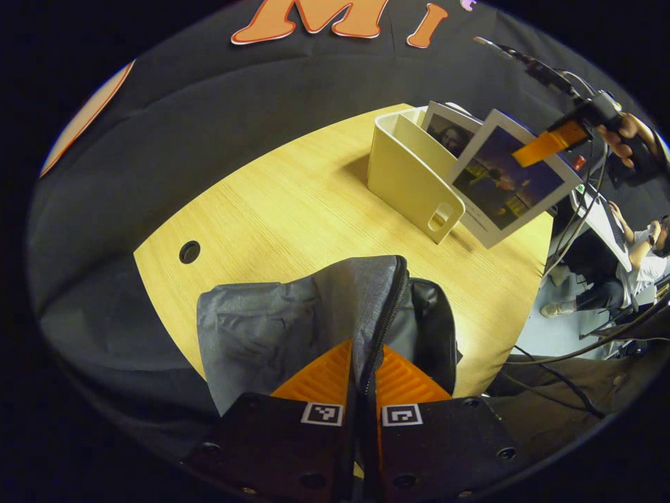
Query: What is the depth value of pixel <361, 141>? No need to be exact.
Result: ~0.57 m.
Query: Find the depth of pixel <264, 331>. No need to be exact.
Result: ~0.31 m.
Query: please estimate depth for the grey fabric schoolbag @ <276, 328>
No need to be exact.
Result: ~0.32 m.
